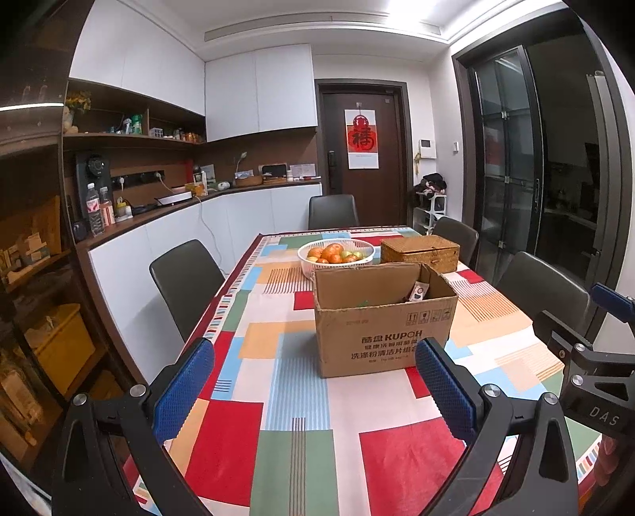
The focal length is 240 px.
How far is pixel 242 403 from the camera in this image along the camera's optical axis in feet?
1.15

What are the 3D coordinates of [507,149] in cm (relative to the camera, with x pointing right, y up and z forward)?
(137.3, 86.6, 117.1)

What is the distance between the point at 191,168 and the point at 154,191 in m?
0.68

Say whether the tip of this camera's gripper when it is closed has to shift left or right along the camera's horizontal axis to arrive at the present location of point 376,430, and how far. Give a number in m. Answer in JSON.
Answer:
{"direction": "right", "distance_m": 0.090}

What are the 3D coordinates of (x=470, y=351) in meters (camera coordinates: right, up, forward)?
(0.316, -0.164, 0.401)

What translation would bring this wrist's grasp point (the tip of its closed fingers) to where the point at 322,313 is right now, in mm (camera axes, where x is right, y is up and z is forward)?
(11, -26, 205)

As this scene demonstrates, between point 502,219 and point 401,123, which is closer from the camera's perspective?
point 502,219

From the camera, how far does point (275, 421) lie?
317 mm

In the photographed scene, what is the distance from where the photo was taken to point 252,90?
1.63m

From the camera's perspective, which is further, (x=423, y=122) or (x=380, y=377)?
(x=423, y=122)

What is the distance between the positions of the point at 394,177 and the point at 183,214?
6.932 feet

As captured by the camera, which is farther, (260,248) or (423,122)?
(423,122)

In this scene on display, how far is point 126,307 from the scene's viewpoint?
2.623 ft

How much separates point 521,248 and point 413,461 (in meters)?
1.71

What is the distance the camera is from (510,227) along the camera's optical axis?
1338mm

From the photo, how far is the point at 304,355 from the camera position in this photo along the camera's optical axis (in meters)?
0.46

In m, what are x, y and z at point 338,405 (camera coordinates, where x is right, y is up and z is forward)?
(0.037, -0.212, 0.342)

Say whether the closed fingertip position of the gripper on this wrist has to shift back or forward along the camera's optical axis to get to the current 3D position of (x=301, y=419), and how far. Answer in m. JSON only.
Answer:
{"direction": "forward", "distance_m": 0.190}

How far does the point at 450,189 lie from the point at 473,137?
581 millimetres

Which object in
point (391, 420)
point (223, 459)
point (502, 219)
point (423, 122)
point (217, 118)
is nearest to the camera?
point (223, 459)

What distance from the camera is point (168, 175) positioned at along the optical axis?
168.9cm

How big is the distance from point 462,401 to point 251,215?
2.19 meters

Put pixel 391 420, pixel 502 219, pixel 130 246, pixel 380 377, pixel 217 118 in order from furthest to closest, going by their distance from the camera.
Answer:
pixel 217 118, pixel 502 219, pixel 130 246, pixel 380 377, pixel 391 420

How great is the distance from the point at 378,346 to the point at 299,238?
0.92m

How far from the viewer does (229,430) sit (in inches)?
11.65

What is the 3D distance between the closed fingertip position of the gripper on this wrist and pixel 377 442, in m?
0.26

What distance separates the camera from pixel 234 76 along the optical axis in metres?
1.56
